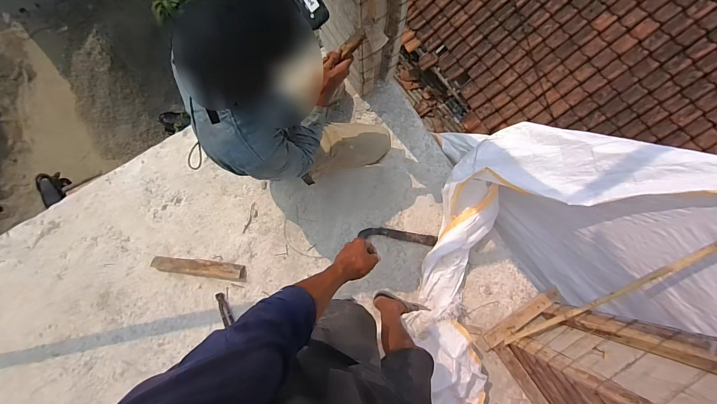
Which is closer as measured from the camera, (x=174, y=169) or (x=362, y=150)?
(x=362, y=150)

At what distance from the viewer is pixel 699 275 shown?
1.126 m

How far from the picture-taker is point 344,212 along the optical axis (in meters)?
1.478

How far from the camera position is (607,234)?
1.280 metres

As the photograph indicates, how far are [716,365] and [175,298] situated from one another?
5.738 feet

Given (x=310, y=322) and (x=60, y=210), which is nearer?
(x=310, y=322)

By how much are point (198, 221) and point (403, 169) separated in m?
0.966

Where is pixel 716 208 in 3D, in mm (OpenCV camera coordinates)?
(1113, 19, 1031)

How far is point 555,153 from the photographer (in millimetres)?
1292

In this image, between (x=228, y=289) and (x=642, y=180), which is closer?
(x=642, y=180)

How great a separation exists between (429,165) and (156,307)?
1.386m

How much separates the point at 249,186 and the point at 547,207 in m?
1.319

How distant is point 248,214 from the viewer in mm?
1502

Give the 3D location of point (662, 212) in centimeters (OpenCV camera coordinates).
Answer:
(104.6, 3.5, 113.9)

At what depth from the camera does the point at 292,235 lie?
1488 millimetres

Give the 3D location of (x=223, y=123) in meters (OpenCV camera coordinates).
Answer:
(-0.308, -0.178, 0.755)

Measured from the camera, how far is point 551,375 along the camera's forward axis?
109.1 centimetres

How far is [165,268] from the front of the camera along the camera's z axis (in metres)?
1.487

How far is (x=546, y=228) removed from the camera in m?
1.456

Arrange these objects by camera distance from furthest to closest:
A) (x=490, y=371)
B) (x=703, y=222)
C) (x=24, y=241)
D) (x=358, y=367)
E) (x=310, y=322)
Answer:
1. (x=24, y=241)
2. (x=490, y=371)
3. (x=703, y=222)
4. (x=358, y=367)
5. (x=310, y=322)

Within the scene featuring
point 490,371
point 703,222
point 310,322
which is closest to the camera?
point 310,322

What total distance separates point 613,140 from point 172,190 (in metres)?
1.841

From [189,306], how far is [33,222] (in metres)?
0.895
